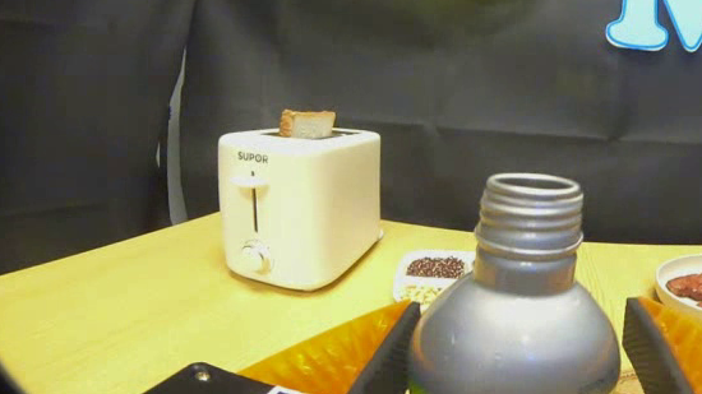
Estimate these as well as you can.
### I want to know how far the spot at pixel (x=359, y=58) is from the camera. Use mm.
The spot at pixel (x=359, y=58) sits about 704 millimetres away.

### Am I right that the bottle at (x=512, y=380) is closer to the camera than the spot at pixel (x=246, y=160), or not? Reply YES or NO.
YES

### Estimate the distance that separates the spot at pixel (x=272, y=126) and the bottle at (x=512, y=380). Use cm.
Roughly 74.9 centimetres in a straight line.

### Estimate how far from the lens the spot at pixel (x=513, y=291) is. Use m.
The depth is 0.104 metres.

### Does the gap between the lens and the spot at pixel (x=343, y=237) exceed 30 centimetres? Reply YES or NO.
YES

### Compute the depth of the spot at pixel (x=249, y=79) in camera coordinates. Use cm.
Estimated at 79.5 centimetres.

